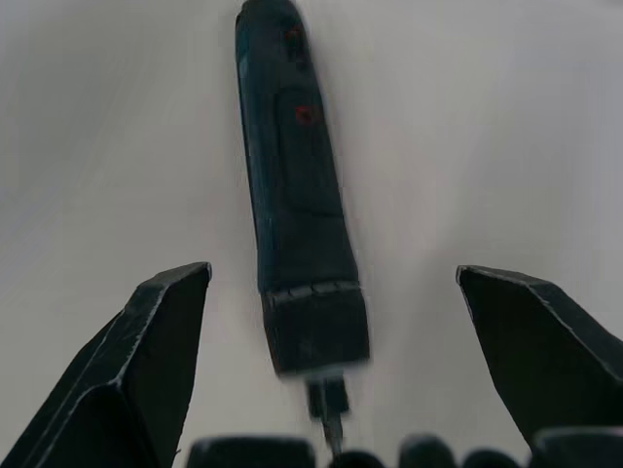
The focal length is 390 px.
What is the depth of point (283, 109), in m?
0.155
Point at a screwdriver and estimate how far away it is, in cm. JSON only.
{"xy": [308, 277], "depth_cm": 13.5}
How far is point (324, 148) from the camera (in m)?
0.155
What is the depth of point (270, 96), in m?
0.157
